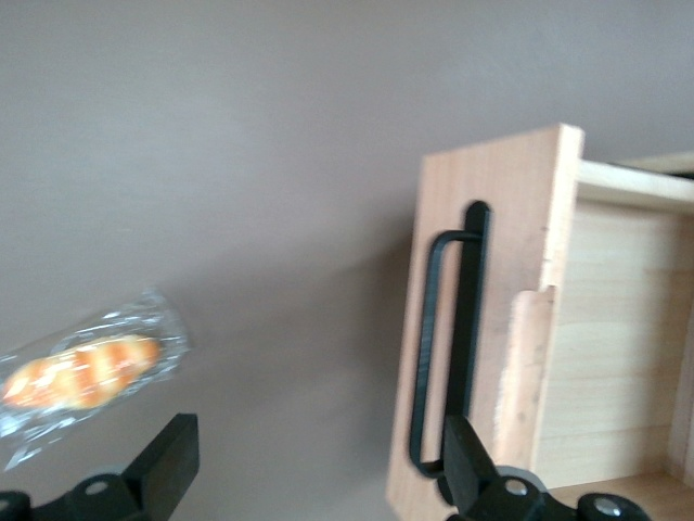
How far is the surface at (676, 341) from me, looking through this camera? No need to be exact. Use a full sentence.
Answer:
The estimated depth of the surface at (676, 341) from the camera is 41 centimeters.
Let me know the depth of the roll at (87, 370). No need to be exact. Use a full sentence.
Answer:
The photo places the roll at (87, 370) at a depth of 39 centimeters.
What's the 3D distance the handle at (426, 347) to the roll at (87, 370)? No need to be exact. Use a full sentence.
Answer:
The roll at (87, 370) lies at a distance from the handle at (426, 347) of about 32 centimeters.
